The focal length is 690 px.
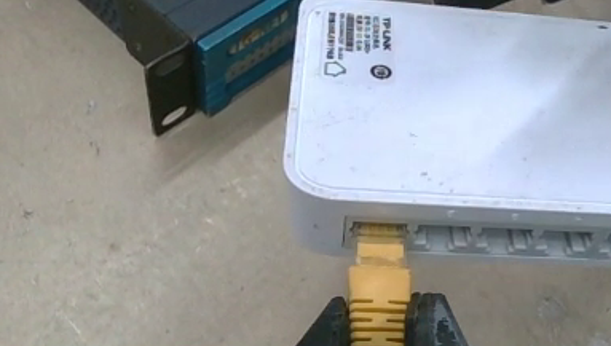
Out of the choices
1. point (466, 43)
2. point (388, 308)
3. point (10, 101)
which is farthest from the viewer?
point (10, 101)

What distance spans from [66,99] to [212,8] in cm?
7.2

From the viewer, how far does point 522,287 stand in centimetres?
26.4

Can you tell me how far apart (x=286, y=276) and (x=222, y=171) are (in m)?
0.05

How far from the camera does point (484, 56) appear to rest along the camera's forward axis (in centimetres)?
17.3

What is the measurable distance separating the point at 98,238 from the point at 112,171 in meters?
0.03

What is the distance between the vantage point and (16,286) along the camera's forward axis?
0.818 ft

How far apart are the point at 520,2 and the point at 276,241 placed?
18.7 centimetres

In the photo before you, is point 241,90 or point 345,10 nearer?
point 345,10

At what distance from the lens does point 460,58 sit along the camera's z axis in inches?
6.79

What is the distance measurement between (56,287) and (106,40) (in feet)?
0.36

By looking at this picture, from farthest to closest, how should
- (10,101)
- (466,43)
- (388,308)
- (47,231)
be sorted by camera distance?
(10,101) → (47,231) → (466,43) → (388,308)

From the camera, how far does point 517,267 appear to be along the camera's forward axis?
26.8 centimetres

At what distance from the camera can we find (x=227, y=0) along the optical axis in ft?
0.87

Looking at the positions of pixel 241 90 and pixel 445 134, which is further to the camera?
pixel 241 90

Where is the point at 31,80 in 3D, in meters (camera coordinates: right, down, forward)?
(-0.105, -0.036, 0.293)

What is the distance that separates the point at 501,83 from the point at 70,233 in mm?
167

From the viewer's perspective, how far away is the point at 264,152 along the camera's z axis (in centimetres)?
28.5

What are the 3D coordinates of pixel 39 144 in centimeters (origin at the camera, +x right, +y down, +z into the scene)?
(-9.8, -1.0, 27.8)

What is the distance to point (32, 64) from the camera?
0.30 m

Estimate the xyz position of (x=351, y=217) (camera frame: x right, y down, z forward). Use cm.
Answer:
(1.0, 1.0, 14.9)

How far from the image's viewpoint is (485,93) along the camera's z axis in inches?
6.47
